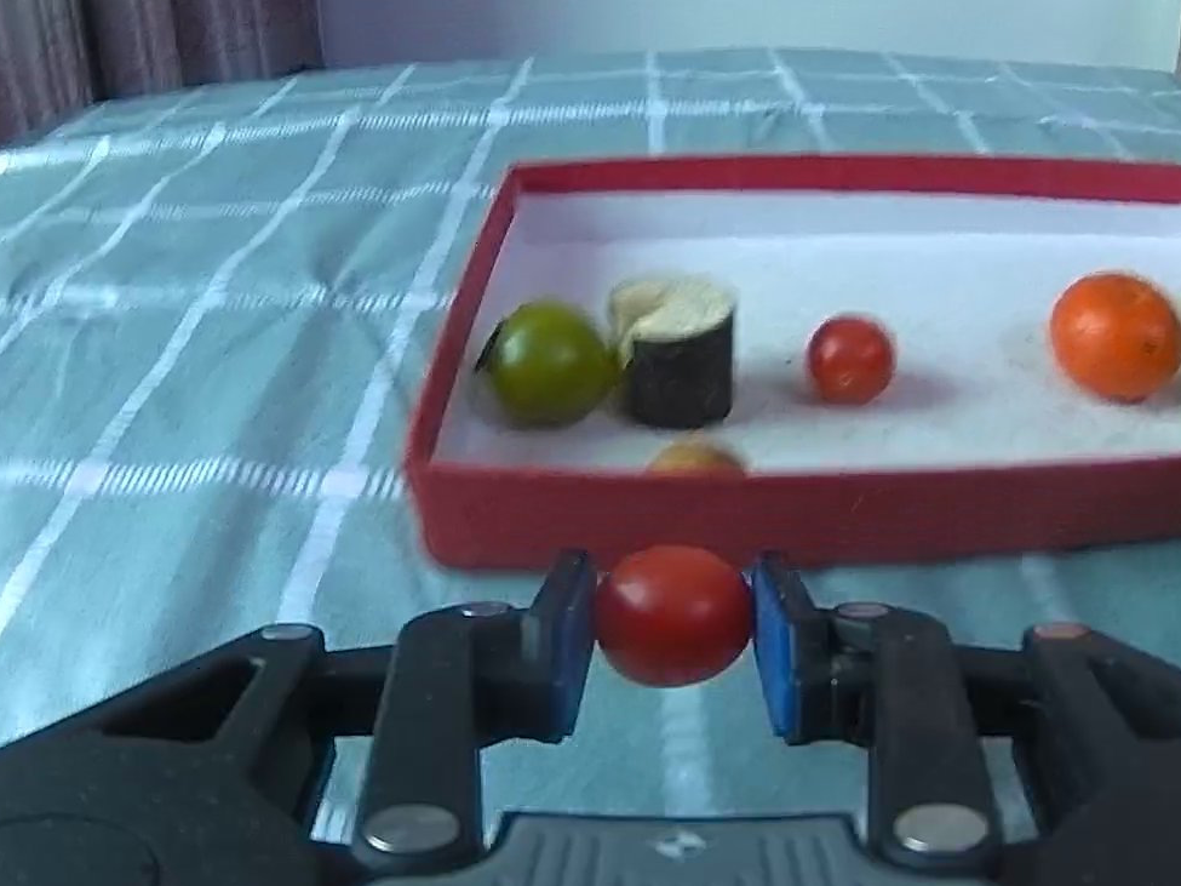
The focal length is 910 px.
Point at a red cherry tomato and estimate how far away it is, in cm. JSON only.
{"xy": [675, 617], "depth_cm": 13.9}
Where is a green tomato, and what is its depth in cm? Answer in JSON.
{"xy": [550, 366], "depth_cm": 24.7}
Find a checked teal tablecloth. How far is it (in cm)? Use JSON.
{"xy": [99, 336], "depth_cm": 30.7}
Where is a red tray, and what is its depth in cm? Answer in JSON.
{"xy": [826, 524], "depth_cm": 20.1}
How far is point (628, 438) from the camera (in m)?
0.256
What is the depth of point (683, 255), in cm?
35.2
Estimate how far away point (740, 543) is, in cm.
20.5
